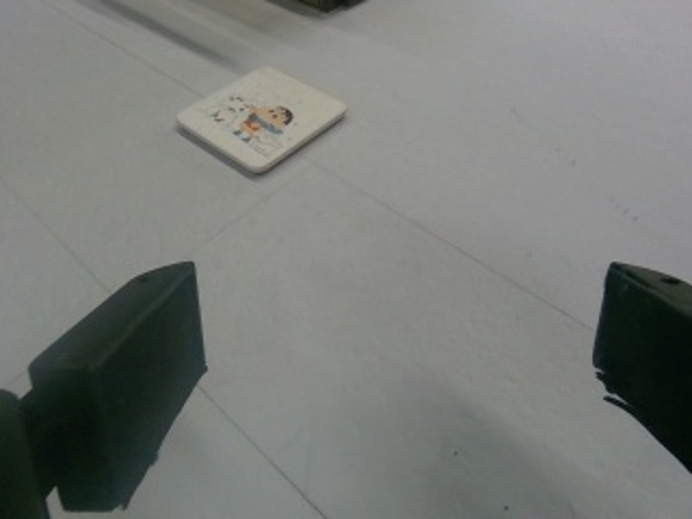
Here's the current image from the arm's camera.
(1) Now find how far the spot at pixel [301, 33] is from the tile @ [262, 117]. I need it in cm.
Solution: 8.9 centimetres
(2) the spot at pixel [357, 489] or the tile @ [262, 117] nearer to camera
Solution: the spot at pixel [357, 489]
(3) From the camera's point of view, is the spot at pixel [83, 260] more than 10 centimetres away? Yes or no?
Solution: yes
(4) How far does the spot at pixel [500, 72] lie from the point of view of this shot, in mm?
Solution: 239 millimetres
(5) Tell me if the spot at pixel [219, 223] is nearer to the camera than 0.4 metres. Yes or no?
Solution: yes
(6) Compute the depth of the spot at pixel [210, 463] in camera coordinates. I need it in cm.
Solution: 12.9 centimetres
